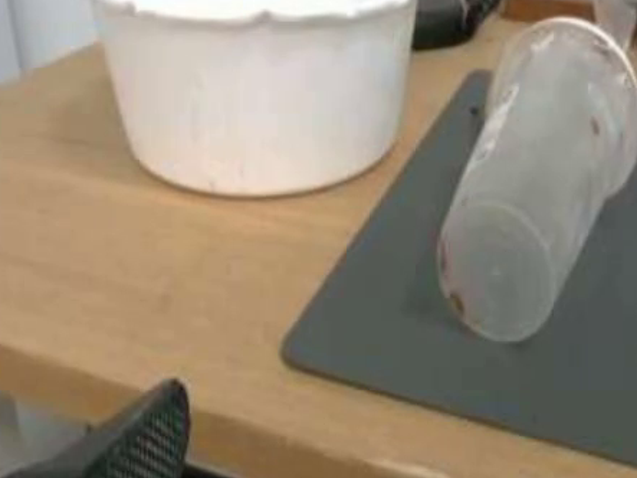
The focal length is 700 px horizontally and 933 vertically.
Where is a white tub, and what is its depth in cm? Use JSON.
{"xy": [249, 49], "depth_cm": 37.6}
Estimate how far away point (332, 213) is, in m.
0.423
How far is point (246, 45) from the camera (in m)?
0.374
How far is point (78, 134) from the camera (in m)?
0.496
